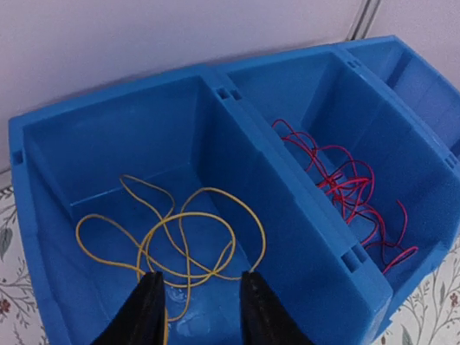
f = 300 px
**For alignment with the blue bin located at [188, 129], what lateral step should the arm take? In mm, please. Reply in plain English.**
The arm's lateral step to align the jaws with the blue bin located at [188, 129] is 12 millimeters left.

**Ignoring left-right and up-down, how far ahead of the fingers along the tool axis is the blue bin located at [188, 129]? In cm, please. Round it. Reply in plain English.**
The remaining forward travel before the fingers are even with the blue bin located at [188, 129] is 17 centimeters.

